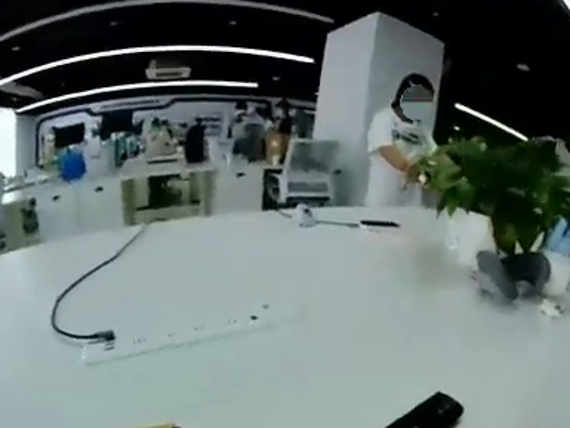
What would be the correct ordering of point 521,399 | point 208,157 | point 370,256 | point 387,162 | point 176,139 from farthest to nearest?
point 176,139 > point 208,157 > point 387,162 > point 370,256 > point 521,399

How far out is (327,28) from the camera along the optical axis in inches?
140.91

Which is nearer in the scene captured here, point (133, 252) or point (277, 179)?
point (133, 252)

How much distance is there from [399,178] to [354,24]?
2474 millimetres

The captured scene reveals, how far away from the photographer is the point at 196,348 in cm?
34.4

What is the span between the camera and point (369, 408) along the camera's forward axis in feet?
0.82

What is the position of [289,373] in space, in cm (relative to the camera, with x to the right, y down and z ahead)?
(-0.1, 16.8, 30.3)

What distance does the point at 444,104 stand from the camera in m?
3.32

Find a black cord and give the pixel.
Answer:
[57,307]

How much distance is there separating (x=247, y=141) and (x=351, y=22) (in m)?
1.77

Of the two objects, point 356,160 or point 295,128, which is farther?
point 295,128

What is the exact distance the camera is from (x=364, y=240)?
757 mm

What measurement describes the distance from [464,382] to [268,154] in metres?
2.99

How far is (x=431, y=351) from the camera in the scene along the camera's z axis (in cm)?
32.8

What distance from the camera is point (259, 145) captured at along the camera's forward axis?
10.815 ft

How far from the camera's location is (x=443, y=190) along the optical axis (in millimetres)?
577

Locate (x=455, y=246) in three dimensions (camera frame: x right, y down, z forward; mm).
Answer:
(430, 73, 711)

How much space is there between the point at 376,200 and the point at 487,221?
1.03 metres

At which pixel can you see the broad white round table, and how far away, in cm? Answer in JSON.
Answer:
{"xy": [314, 370], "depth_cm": 30.8}
